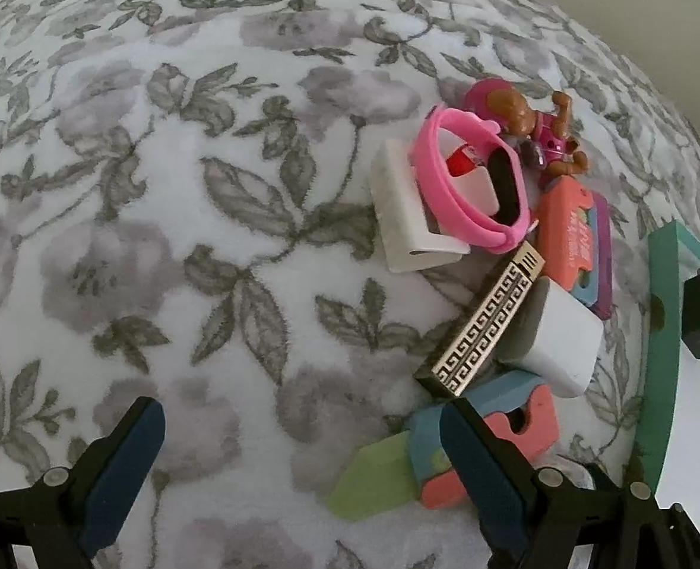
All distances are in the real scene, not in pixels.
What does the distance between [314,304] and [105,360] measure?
0.094 metres

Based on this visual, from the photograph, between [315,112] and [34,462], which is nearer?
[34,462]

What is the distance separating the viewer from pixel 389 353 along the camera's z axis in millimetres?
150

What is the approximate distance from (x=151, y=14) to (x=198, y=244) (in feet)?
0.694

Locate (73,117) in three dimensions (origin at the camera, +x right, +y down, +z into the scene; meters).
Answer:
(-0.161, -0.105, 0.155)

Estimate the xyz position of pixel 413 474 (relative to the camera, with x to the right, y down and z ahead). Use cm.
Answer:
(2.6, 7.0, 12.2)

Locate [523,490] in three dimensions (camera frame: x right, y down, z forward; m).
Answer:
(0.042, 0.046, 0.067)

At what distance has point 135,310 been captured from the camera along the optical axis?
5.36 inches

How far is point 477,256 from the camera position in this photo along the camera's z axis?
0.170 meters

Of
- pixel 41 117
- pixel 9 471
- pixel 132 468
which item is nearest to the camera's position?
pixel 132 468

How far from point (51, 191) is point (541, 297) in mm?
248

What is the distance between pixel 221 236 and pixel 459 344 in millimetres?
109

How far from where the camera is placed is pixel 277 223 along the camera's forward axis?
157 mm

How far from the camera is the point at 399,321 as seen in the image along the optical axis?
15.5 cm

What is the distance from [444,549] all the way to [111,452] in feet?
0.472

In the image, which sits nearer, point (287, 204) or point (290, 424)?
point (290, 424)

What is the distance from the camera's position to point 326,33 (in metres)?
0.194

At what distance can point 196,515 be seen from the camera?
0.118m

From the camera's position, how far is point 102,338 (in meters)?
0.130

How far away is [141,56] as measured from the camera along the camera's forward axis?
0.561 ft

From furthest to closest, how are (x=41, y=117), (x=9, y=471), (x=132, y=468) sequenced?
1. (x=41, y=117)
2. (x=9, y=471)
3. (x=132, y=468)

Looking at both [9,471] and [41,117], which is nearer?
[9,471]

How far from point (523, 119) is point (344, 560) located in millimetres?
229
